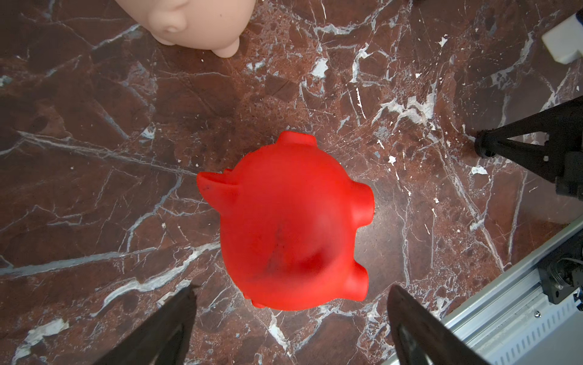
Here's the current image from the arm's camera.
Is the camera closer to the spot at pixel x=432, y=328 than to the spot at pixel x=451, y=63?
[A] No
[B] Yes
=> B
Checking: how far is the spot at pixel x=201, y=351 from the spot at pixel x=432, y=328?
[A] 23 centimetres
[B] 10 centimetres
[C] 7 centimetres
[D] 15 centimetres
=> A
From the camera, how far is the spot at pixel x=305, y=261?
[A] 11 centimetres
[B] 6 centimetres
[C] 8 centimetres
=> A
